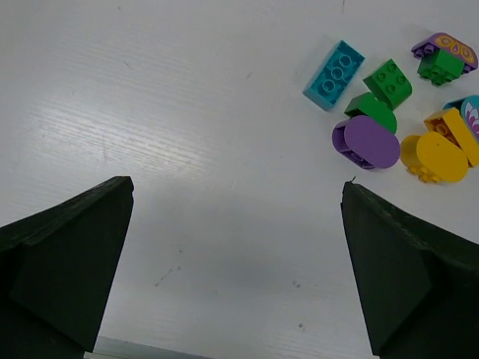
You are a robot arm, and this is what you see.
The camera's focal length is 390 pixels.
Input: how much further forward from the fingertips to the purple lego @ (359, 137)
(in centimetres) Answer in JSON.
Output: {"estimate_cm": 16.2}
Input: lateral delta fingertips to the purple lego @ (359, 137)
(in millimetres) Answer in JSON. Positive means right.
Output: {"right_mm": 109}
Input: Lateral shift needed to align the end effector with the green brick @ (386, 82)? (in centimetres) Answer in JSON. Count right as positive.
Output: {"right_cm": 14.5}
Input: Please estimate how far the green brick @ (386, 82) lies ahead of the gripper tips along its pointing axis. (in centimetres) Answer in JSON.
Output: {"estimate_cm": 22.2}
